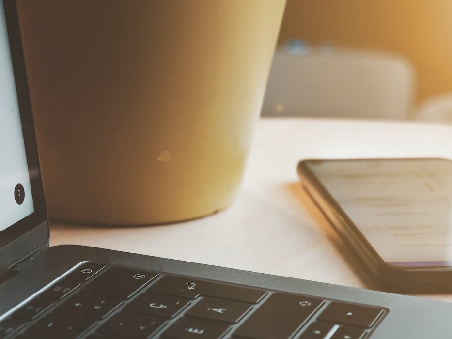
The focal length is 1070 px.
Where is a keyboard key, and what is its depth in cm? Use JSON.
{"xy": [204, 289], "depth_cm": 25.1}
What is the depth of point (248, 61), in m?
0.30
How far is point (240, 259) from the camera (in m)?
0.29
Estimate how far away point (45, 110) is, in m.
0.30
